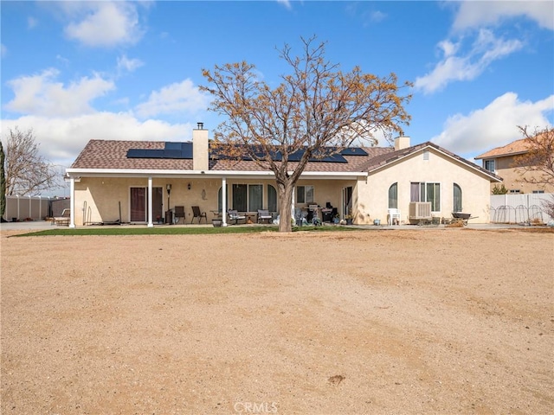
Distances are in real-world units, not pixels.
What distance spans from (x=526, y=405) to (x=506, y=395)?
155mm

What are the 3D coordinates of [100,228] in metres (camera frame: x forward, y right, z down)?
(18.73, -7.83, 0.94)

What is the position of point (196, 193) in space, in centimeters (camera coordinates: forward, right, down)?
(2266, -435, -77)

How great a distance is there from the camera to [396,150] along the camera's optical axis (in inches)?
1056

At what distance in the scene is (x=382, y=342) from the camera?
4230 mm

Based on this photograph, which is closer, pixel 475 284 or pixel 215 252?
pixel 475 284

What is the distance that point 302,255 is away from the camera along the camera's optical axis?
10.0 m

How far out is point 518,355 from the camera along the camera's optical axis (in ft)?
13.1

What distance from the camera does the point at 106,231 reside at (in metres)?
17.2

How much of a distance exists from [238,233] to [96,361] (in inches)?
501

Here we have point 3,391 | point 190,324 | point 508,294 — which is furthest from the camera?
point 508,294

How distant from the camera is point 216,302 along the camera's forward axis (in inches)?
224

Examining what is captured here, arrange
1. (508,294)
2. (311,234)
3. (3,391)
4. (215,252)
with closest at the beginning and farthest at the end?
(3,391), (508,294), (215,252), (311,234)

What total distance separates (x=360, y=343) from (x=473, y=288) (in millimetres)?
3278

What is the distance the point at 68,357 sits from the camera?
3.82 metres

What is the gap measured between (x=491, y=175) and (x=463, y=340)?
21198 millimetres

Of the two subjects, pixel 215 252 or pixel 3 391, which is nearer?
pixel 3 391

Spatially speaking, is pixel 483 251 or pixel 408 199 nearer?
pixel 483 251

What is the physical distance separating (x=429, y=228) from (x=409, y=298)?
44.7 ft

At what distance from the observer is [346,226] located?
21.1m

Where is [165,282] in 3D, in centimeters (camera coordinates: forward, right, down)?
(694, -183, 123)

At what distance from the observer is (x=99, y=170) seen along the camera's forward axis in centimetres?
1984

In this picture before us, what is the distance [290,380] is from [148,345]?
5.03ft
